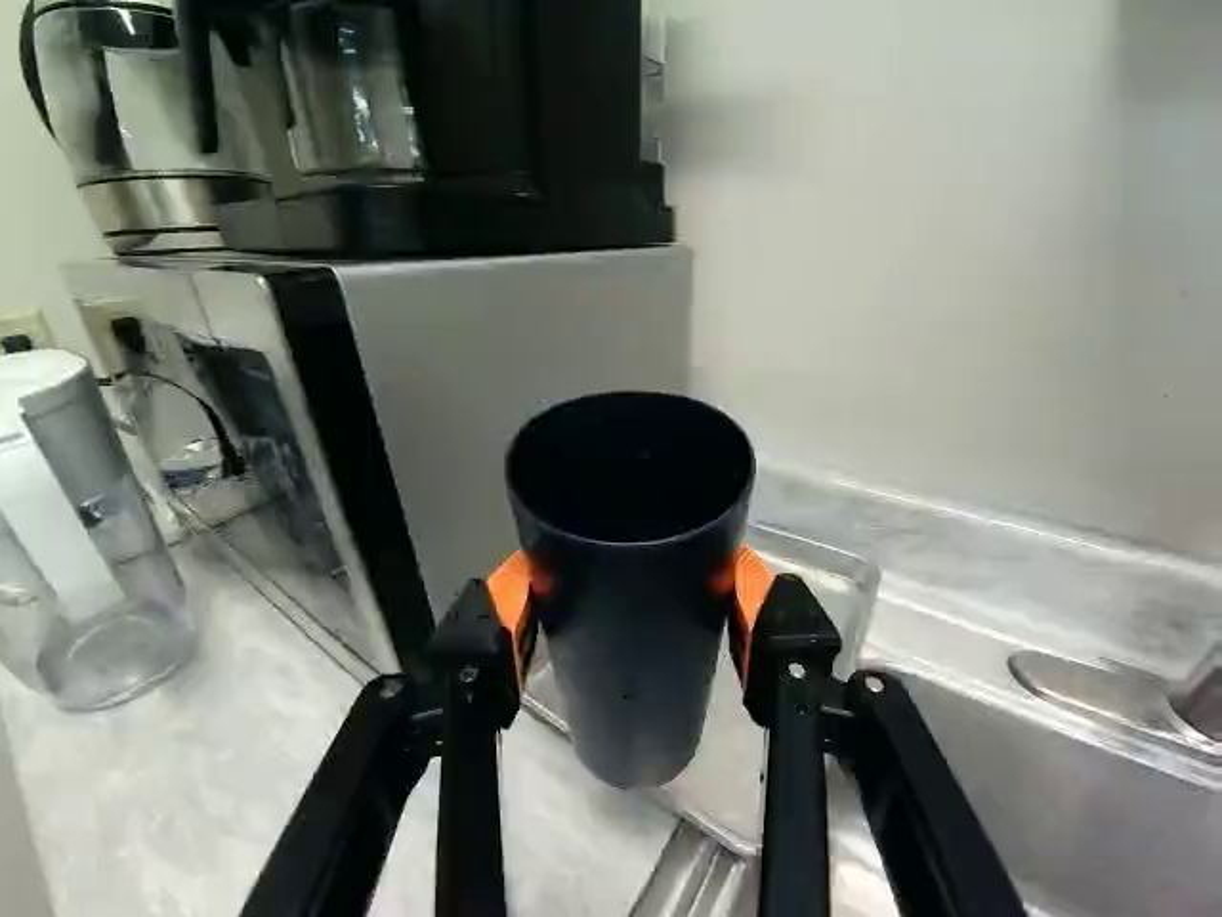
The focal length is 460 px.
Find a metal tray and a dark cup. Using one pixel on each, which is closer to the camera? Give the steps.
Metal tray: pixel (715, 793), depth ≈ 29.9 cm
Dark cup: pixel (631, 482), depth ≈ 19.4 cm
Compare the depths: 19.4 < 29.9
Closer to the camera: dark cup
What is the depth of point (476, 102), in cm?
29.4
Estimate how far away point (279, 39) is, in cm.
30.9
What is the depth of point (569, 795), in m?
0.304
